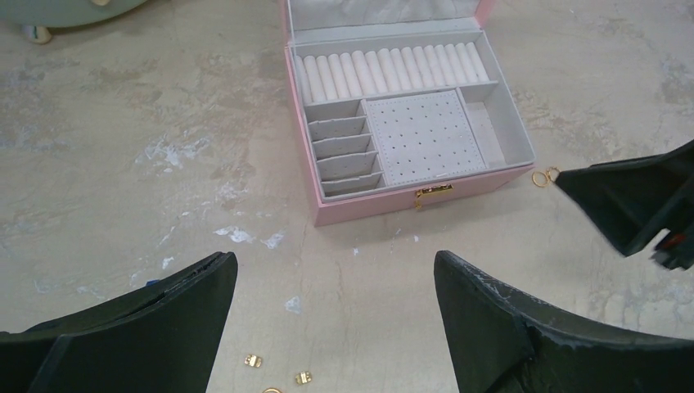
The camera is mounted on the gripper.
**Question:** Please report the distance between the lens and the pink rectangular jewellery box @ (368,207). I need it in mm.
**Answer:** 350 millimeters.

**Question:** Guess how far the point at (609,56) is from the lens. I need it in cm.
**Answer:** 53.7 centimeters.

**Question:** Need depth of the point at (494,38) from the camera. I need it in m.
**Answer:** 0.508 meters.

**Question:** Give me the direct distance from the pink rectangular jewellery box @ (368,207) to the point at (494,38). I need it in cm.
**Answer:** 34.7 centimeters.

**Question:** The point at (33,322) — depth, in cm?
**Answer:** 31.5 centimeters.

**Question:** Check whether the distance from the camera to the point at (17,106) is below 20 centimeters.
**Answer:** No.

